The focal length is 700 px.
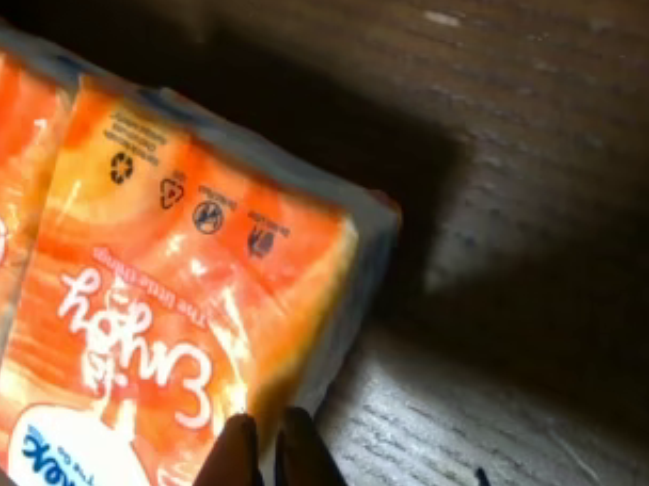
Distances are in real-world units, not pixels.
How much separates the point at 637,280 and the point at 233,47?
74mm

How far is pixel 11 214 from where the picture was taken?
0.113 meters

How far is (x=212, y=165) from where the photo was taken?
94 millimetres

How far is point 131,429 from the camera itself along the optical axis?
4.09 inches

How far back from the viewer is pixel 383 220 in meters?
0.099

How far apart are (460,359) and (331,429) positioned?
2.7cm

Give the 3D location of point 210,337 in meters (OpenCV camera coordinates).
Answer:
(-0.016, 0.013, 0.096)

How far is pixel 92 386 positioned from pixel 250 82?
58 millimetres

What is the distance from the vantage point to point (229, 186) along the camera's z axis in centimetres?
9.2

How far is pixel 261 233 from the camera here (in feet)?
0.299

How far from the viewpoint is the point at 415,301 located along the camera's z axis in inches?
4.44

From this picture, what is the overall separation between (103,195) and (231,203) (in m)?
0.022

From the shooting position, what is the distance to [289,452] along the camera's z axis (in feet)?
0.263

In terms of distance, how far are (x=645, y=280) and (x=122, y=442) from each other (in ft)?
0.259

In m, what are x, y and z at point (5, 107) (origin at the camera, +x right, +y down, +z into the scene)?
(-0.053, -0.023, 0.110)

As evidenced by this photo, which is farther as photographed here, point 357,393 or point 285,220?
point 357,393

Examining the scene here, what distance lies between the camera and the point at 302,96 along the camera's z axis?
11.6cm

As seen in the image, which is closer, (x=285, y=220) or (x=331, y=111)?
(x=285, y=220)

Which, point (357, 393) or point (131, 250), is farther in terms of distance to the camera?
point (357, 393)

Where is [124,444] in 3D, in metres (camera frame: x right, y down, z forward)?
(-0.031, 0.031, 0.105)
